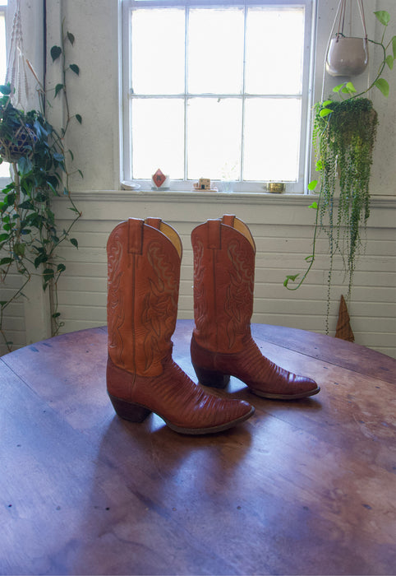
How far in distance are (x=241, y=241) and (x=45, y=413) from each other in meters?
0.59

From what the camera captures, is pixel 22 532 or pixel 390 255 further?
pixel 390 255

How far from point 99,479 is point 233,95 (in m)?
2.31

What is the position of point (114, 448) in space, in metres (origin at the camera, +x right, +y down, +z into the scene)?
(-0.15, 0.30, 0.75)

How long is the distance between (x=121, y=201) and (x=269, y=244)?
0.91m

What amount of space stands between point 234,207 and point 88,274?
99 centimetres

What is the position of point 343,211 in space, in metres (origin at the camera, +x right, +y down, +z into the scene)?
(0.81, -0.43, 2.26)

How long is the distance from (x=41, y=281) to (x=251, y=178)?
1.44 metres

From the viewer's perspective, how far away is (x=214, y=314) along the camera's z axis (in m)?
1.02

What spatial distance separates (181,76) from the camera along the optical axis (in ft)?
7.97

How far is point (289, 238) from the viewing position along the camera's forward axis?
7.77 feet

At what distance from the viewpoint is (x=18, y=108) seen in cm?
224

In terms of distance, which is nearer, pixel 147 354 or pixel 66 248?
pixel 147 354

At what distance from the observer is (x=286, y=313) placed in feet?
8.05

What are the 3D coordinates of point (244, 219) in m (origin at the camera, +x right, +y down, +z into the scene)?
(0.27, -0.40, 2.35)

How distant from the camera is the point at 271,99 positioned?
7.91ft

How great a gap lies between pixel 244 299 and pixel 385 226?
1635 millimetres

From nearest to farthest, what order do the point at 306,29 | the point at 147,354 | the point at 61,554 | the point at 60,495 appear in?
the point at 61,554 < the point at 60,495 < the point at 147,354 < the point at 306,29

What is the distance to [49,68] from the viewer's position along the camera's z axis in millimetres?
2312

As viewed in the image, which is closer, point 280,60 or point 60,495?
point 60,495

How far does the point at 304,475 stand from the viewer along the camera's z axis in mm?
677

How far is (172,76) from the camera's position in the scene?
243cm

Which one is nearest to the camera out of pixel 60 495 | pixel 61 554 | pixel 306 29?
pixel 61 554
